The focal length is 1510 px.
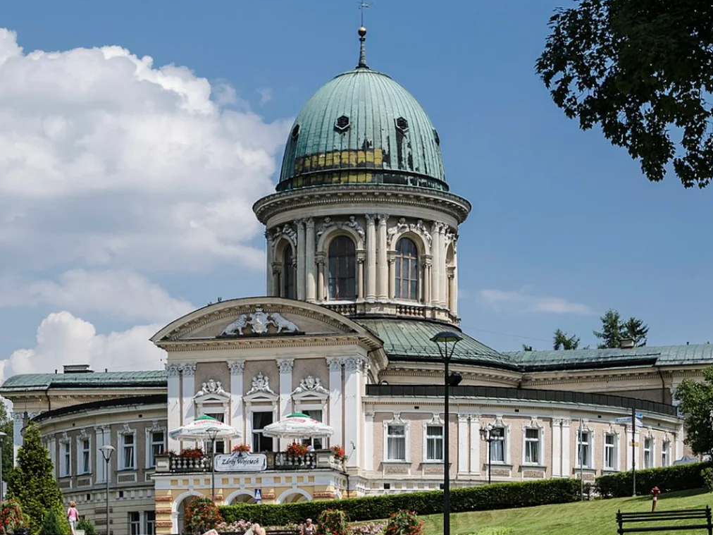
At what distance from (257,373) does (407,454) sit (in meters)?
8.51

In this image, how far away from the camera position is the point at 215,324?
7513cm

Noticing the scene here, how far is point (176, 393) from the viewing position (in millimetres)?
75252

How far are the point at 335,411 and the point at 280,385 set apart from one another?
118 inches

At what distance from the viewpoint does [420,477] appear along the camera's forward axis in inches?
2956

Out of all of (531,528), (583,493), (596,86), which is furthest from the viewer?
(583,493)

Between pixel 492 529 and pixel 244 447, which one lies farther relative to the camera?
pixel 244 447

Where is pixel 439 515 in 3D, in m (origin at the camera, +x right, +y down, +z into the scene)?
(3.44, 10.23, 62.33)

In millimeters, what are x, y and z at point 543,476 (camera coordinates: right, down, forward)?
(9490, 10616, 76685)

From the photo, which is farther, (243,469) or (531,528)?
(243,469)

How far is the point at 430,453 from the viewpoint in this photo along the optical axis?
248 ft

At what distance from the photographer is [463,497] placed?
64264 mm

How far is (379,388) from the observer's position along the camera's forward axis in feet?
248

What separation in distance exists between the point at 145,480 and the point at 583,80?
5020 cm

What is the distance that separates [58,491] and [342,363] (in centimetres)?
1486

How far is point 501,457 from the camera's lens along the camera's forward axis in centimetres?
7651

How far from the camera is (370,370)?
77542mm

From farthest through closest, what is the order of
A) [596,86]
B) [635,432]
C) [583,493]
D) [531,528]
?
1. [635,432]
2. [583,493]
3. [531,528]
4. [596,86]

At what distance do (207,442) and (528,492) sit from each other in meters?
17.3

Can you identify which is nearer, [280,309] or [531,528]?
[531,528]

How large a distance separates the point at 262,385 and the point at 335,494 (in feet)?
25.7

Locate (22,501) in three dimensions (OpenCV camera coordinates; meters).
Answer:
(-15.06, 10.56, 68.32)

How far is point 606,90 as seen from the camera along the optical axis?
34.2 metres
